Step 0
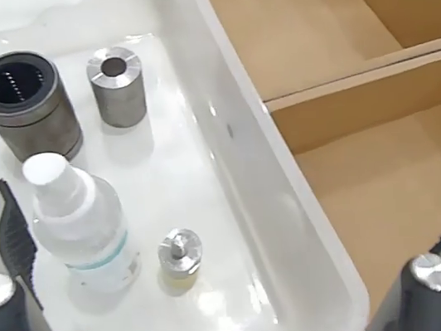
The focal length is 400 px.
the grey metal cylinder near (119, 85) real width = 35 mm
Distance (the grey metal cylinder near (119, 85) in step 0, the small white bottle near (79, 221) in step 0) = 131 mm
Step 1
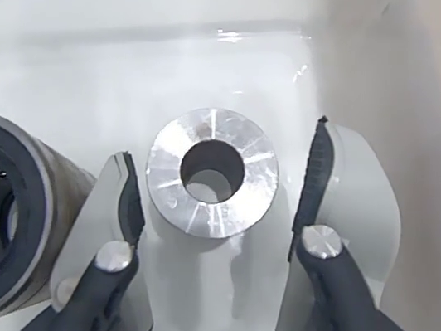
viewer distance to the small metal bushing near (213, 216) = 112 mm
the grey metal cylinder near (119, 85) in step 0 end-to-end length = 61 mm
